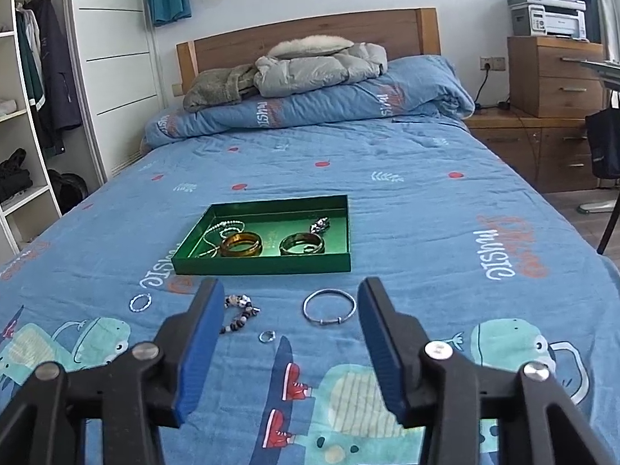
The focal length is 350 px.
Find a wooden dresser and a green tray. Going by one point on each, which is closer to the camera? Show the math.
Wooden dresser: at (548, 151), depth ≈ 144.4 cm
Green tray: at (273, 219), depth ≈ 71.5 cm
Depths: 71.5 < 144.4
Answer: green tray
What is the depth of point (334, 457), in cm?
25.3
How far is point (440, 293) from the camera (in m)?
0.429
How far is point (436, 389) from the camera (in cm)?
6.6
